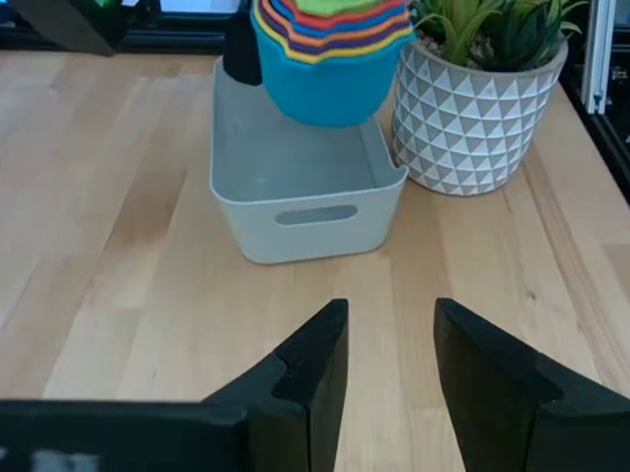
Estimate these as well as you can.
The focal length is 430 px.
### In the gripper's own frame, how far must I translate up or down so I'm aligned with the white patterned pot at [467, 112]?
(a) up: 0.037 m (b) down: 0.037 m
(a)

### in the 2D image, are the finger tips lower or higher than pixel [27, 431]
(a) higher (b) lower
(a)

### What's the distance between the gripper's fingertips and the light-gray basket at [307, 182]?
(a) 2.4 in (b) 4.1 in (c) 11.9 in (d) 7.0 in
(c)

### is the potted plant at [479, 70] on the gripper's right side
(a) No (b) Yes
(b)

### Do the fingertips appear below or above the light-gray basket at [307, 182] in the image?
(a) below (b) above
(a)

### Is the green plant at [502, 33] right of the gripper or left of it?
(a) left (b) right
(b)

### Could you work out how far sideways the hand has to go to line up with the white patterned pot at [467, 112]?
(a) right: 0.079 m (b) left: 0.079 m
(a)

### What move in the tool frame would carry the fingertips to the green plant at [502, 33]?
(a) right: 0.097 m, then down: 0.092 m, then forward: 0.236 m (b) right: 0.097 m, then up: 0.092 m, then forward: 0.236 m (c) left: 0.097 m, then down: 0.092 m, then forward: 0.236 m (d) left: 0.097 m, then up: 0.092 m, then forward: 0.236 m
(b)

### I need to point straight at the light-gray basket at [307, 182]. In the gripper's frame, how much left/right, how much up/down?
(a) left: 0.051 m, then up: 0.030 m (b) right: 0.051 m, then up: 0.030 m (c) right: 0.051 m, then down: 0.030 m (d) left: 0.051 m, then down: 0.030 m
(d)

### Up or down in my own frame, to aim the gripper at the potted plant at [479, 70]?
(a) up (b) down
(a)

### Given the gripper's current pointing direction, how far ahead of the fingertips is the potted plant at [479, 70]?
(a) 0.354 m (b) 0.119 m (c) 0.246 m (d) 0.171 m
(c)

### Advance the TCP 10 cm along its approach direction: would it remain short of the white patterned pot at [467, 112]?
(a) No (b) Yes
(b)

